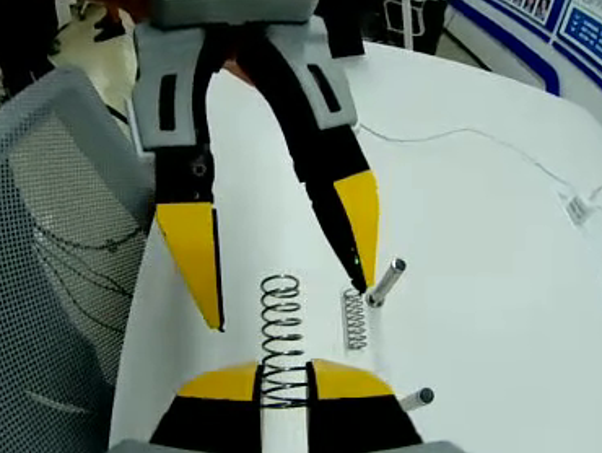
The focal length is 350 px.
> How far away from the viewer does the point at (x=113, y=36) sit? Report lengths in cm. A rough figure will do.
246 cm
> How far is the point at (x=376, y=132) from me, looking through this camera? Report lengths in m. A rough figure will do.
0.46 m
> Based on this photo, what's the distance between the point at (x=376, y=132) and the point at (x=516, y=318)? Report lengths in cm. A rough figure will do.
31 cm
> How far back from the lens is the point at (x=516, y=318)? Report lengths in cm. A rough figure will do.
30 cm
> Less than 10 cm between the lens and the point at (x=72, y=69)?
no
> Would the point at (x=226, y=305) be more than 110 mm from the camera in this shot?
yes
